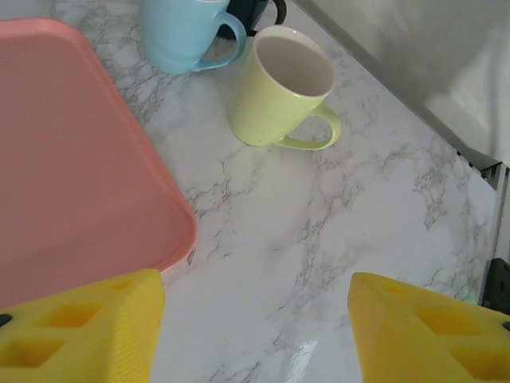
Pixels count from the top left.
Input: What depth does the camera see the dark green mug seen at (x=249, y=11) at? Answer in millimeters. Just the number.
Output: 375
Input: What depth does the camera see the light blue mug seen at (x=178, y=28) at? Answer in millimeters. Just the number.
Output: 281
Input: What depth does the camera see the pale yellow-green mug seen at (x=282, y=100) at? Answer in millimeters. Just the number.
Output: 268
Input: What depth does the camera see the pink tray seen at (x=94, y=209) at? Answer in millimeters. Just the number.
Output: 257
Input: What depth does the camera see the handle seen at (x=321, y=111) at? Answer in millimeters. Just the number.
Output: 284
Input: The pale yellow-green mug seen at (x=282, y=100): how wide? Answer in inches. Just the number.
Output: 3.4
